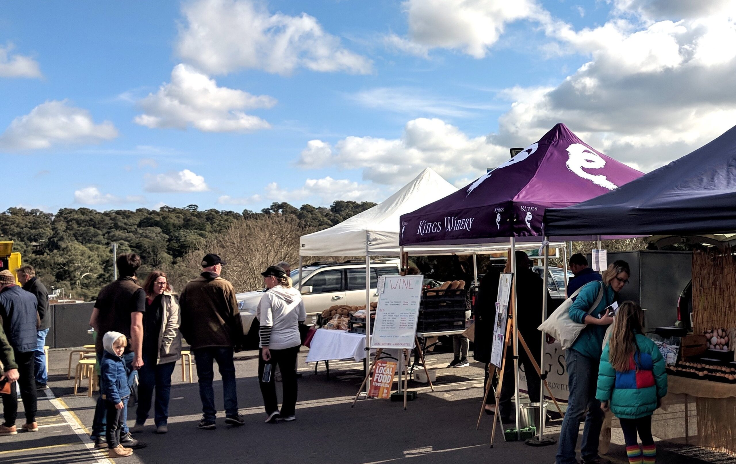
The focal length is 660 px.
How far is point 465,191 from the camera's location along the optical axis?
7871 millimetres

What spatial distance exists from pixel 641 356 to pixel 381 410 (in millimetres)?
4064

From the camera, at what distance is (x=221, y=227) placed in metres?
39.8

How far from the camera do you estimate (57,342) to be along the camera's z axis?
16203 mm

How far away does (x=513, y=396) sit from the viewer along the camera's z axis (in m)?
8.03

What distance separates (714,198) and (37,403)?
799 cm

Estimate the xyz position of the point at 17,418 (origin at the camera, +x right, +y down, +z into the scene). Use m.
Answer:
(-4.31, 2.30, 8.12)

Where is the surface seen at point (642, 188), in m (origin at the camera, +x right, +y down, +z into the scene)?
(2.34, -0.37, 5.64)

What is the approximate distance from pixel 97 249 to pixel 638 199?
144ft

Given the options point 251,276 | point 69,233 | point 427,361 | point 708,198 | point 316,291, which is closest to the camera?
point 708,198

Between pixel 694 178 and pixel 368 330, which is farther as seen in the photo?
pixel 368 330

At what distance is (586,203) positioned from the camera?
592 centimetres

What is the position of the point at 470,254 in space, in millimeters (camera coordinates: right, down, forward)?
(3085, 690, 19938)

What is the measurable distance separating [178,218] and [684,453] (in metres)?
49.8

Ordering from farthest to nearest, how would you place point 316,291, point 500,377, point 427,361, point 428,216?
point 316,291 → point 427,361 → point 428,216 → point 500,377

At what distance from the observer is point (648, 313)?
7.10 meters

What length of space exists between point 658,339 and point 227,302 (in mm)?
4363

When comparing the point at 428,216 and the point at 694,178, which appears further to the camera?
the point at 428,216

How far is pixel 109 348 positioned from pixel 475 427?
152 inches

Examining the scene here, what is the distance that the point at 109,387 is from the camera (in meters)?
6.04

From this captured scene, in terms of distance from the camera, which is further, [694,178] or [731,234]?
[731,234]

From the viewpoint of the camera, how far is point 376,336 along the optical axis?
865cm

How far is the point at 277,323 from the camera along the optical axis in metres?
7.39
